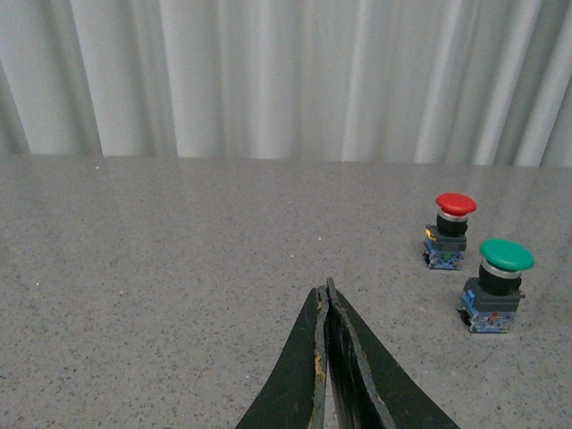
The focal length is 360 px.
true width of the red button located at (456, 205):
35 mm.
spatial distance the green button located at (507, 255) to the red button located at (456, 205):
88 mm.
